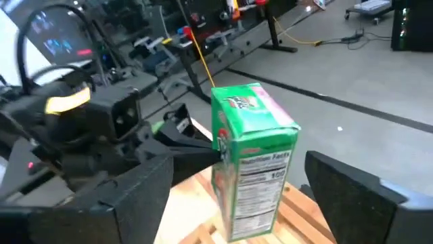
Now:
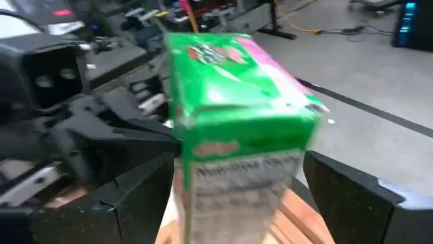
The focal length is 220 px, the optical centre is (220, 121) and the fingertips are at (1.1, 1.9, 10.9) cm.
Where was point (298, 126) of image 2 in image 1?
[287, 138]
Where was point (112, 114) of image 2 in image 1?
[165, 137]
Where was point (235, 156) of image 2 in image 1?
[259, 154]
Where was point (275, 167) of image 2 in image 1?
[277, 158]
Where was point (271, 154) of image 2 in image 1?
[276, 152]
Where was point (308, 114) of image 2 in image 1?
[291, 132]
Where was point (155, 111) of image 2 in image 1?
[184, 130]
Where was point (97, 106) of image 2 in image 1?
[151, 132]
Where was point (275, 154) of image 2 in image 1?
[277, 152]
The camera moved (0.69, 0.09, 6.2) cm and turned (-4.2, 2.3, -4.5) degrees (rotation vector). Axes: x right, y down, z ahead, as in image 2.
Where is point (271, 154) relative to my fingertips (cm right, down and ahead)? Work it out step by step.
Match in image 1: (276, 152)
Lens distortion: small, but the parallax is too slight for a reliable depth
Depth ~ 11.2 cm
Right of the camera = (x - centre x) * depth / focal length = (271 - 220) * 11.2 / 220 = 2.6 cm
Down from the camera = (y - centre y) * depth / focal length = (154 - 121) * 11.2 / 220 = 1.7 cm
Offset = (right, down, depth) - fingertips = (2.6, 1.7, 11.2) - (1.1, 1.9, 10.9) = (1.5, -0.2, 0.3) cm
Is that point where the fingertips would close? yes
